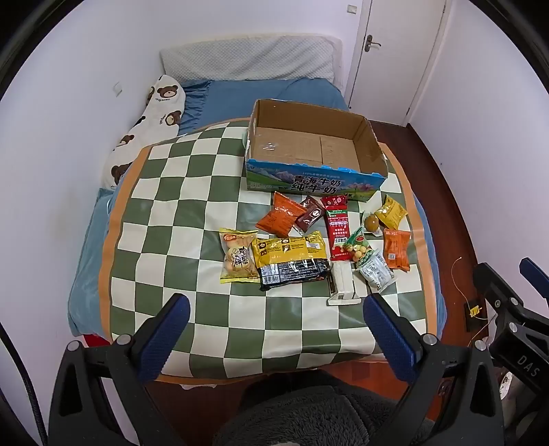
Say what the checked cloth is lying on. The checked cloth is lying on a bed.
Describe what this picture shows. Robot arms or grippers face a bed covered with a green and white checked cloth, on which a cardboard box and several colourful packets are laid out.
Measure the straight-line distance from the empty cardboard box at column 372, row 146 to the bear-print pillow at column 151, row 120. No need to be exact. 1371 mm
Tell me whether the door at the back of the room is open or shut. The door is shut.
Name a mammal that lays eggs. The platypus
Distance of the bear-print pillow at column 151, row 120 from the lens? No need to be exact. 1115 mm
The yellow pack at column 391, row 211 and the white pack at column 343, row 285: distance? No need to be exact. 307 mm
